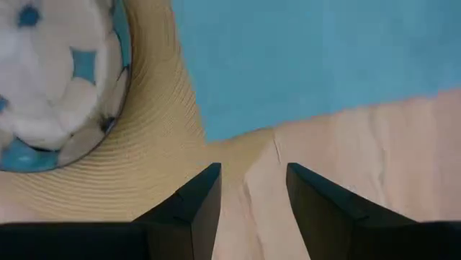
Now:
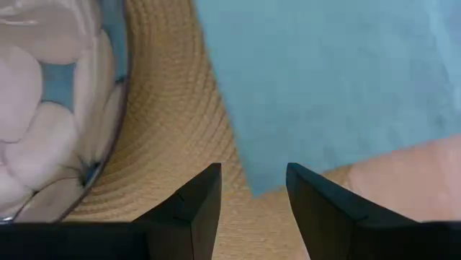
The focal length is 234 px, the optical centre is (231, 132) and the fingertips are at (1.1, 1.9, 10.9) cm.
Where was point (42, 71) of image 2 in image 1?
[72, 56]
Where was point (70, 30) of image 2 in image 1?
[91, 29]
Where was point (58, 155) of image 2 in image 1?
[86, 114]
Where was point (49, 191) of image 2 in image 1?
[81, 135]
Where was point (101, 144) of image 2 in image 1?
[115, 104]
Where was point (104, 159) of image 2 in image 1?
[117, 116]
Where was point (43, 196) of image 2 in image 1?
[78, 138]
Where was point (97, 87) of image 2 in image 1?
[111, 70]
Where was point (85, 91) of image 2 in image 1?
[103, 72]
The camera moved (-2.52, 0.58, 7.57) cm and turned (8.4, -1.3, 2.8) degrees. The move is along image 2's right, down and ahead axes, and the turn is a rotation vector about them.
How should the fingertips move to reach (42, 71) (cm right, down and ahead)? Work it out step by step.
Same point in image 1: (72, 56)
Lens distortion: small
Without the rotation = (72, 56) rotated by (-8.4, 1.3, -2.8) degrees = (82, 101)
Disparity in x = 82 - 42 = 40 px
Pixels from centre = 82 - 231 = -149 px
Depth = (focal length * move right - pixels from centre * move ahead) / disparity = (234 * (-2.52) - (-149) * 7.57) / 40 = (-589.68 - (-1127.93)) / 40 = 538.25 / 40 = 13.5 cm
Right of the camera ~ -11.1 cm
Down from the camera ~ -3.5 cm
Offset = (right, down, depth) - fingertips = (-11.1, -3.5, 13.5) - (1.1, 1.9, 10.9) = (-12.2, -5.4, 2.6) cm
If I closed now, would that point be between the fingertips? no
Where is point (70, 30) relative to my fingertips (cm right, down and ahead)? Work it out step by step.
Same point in image 1: (91, 29)
Lens distortion: small
Without the rotation = (91, 29) rotated by (-8.4, 1.3, -2.8) degrees = (101, 75)
Disparity in y = 75 - 30 = 45 px
Pixels from centre = 75 - 132 = -57 px
Depth = (focal length * move down - pixels from centre * move ahead) / disparity = (234 * 0.58 - (-57) * 7.57) / 45 = (135.72 - (-431.49)) / 45 = 567.21 / 45 = 12.6 cm
Right of the camera = (x - centre x) * depth / focal length = (70 - 231) * 12.6 / 234 = -8.7 cm
Down from the camera = (y - centre y) * depth / focal length = (30 - 132) * 12.6 / 234 = -5.5 cm
Offset = (right, down, depth) - fingertips = (-8.7, -5.5, 12.6) - (1.1, 1.9, 10.9) = (-9.8, -7.4, 1.7) cm
If I closed now, would that point be between the fingertips? no
